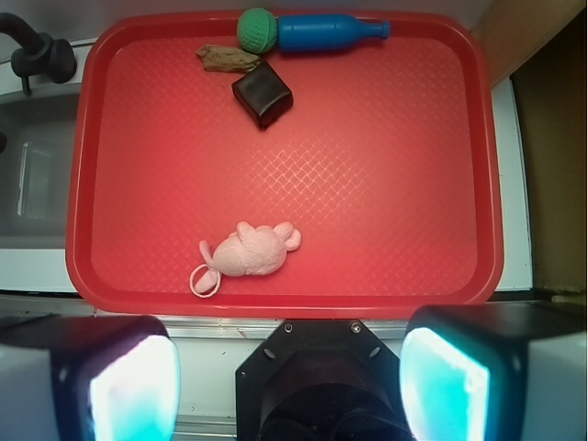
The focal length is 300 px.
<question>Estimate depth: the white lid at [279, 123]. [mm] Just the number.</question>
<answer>no white lid in view</answer>
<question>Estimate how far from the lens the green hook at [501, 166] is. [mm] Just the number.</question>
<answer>no green hook in this image</answer>
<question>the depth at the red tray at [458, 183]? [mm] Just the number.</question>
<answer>285</answer>
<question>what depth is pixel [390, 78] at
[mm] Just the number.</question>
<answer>297</answer>
